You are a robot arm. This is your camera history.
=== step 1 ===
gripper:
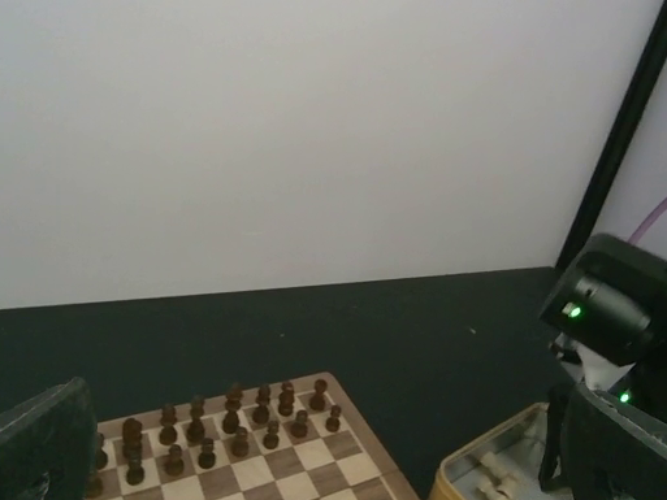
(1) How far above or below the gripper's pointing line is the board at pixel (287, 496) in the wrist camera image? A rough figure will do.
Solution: 0.31m down.
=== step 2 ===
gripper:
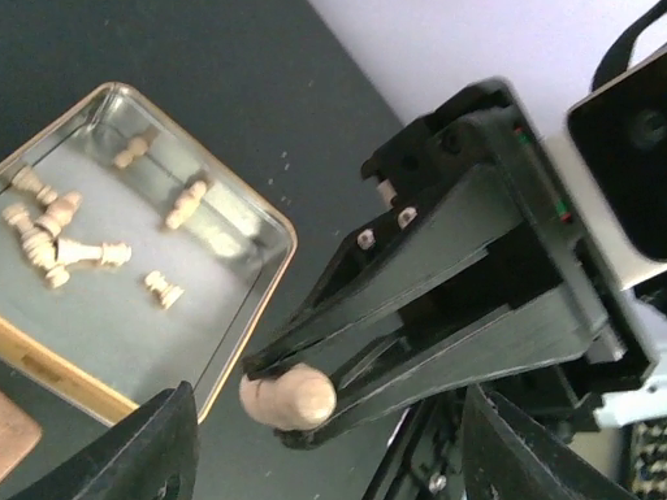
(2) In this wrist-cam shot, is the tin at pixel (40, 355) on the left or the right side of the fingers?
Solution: Left.
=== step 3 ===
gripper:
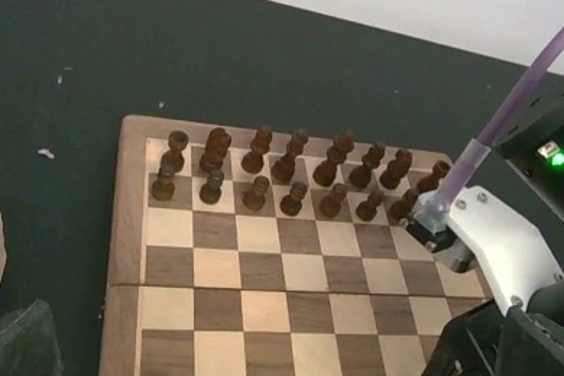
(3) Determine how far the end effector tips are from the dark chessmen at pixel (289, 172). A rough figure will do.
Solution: 0.34m.
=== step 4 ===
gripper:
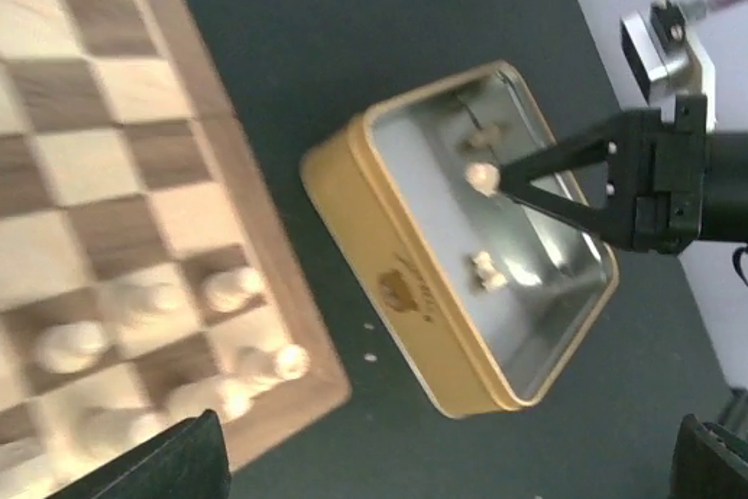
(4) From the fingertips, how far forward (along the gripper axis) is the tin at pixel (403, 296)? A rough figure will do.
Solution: 0.20m.
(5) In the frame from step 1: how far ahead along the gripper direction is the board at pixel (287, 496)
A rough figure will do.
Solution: 0.22m.
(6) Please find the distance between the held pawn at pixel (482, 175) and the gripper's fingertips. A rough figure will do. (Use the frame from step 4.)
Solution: 0.23m.
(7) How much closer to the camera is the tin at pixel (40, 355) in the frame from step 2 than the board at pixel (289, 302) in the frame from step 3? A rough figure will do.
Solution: 0.10m.
